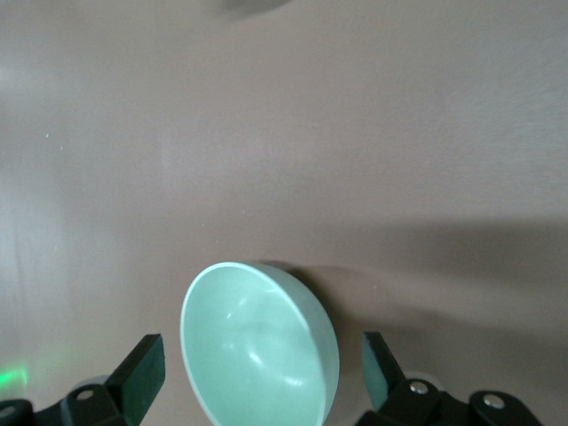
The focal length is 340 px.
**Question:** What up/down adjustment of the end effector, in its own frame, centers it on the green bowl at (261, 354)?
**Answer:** You'd move 71 millimetres down.

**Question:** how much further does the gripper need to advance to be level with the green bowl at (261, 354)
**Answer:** 114 millimetres ahead.

